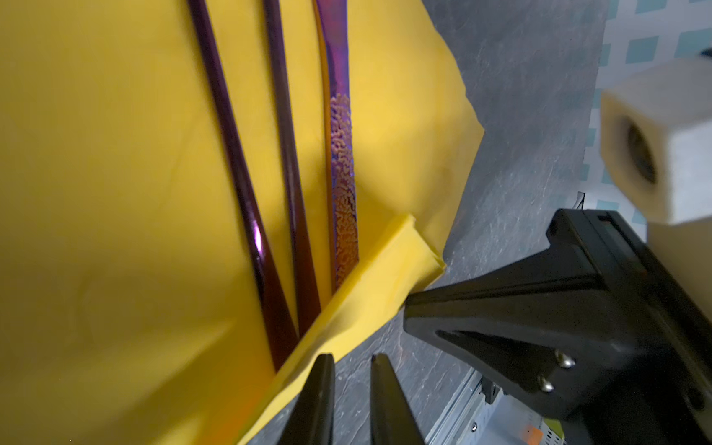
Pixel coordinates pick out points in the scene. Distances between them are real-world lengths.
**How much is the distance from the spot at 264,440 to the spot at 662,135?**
approximately 160 millimeters

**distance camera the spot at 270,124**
approximately 86 millimeters

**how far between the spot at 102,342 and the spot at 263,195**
approximately 53 millimeters

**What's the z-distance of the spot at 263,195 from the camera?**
approximately 91 millimeters

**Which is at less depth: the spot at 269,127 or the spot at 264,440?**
the spot at 269,127

